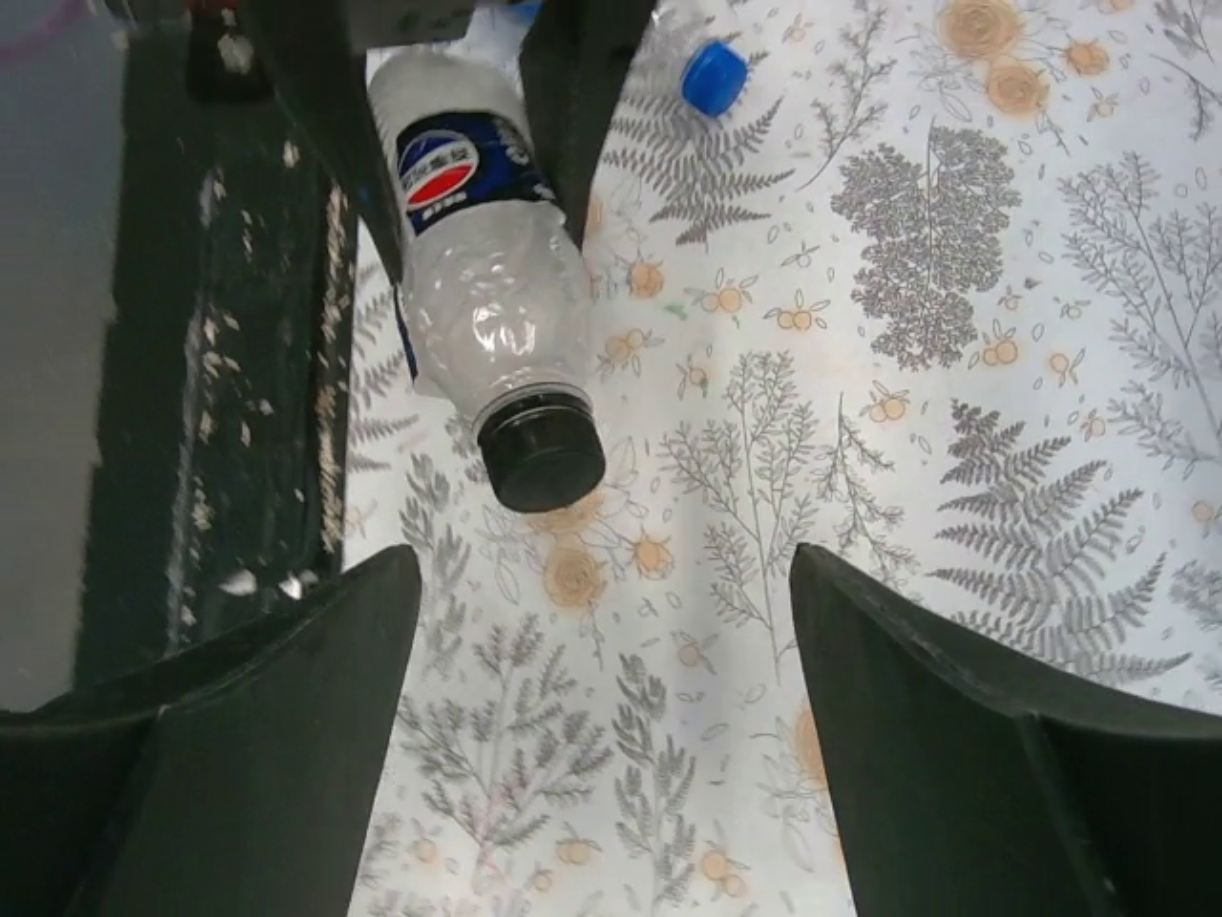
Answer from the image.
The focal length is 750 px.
Prompt: If depth is the z coordinate along the optical axis, pointing away from the lens, is the depth of the black cap located at [541, 444] higher than that of the blue cap located at [715, 77]?
Response: no

Prompt: Suppose the lens is sharp at the distance of the black cap located at [541, 444]. Is the blue cap located at [715, 77] blurry from being in front of the focus or behind the focus?
Response: behind the focus

